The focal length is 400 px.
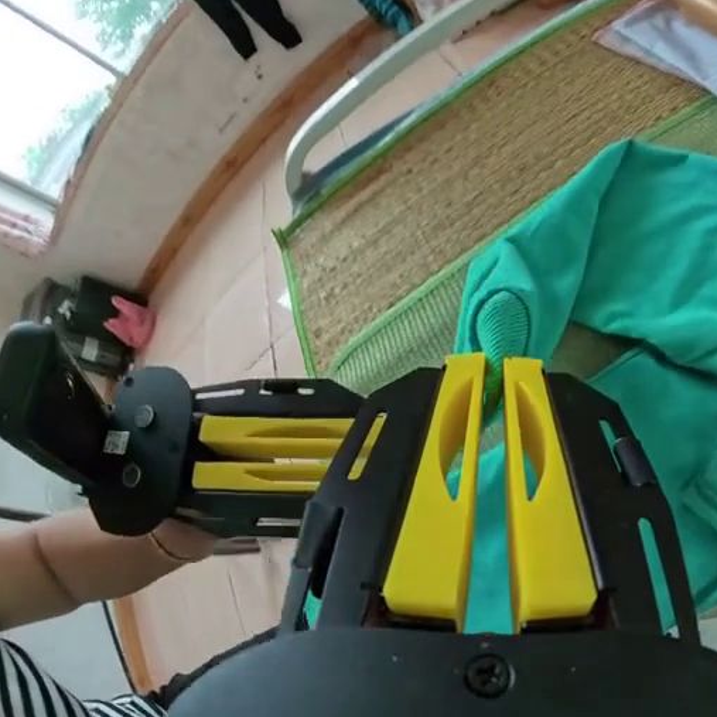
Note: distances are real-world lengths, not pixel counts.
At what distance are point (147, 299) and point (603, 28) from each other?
411.9 centimetres

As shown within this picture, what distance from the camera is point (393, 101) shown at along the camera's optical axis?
6.003ft

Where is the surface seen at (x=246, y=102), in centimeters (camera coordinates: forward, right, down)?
(271.6, -97.9, -191.6)

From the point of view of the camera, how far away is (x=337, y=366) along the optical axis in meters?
0.504

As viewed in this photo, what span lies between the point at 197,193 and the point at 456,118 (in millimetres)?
3264

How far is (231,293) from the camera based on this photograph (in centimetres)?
241.3

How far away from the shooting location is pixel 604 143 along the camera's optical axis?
337 millimetres

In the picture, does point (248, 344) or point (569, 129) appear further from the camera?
point (248, 344)

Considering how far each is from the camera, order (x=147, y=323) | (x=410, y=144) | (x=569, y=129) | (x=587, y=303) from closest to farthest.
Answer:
(x=587, y=303) → (x=569, y=129) → (x=410, y=144) → (x=147, y=323)

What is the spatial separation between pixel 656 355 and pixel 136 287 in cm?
424.7

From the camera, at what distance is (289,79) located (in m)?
2.630

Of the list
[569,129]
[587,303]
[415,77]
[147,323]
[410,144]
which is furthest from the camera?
[147,323]

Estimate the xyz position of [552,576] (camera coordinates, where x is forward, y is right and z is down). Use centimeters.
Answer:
(5.5, 3.1, 3.7)

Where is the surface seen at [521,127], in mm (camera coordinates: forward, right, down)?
(420, 186, -296)

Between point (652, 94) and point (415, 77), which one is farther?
point (415, 77)

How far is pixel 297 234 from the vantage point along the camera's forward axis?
0.649m

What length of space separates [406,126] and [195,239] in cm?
309.5

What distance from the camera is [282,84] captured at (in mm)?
2648

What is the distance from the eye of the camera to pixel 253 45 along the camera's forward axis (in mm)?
2362

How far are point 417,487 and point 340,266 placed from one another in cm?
50.7

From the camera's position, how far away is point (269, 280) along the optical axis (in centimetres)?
213.6

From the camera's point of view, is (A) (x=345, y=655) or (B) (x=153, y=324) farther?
(B) (x=153, y=324)

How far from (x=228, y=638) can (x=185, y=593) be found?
0.498 metres
